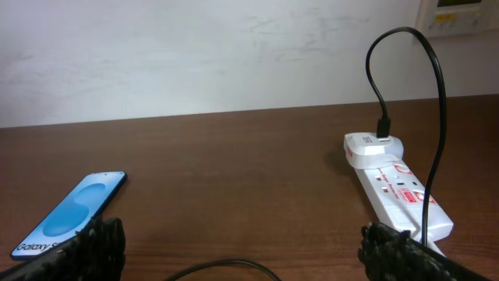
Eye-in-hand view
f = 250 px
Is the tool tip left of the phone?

no

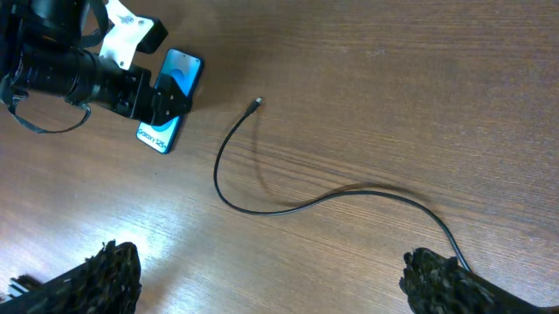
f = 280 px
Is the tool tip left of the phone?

no

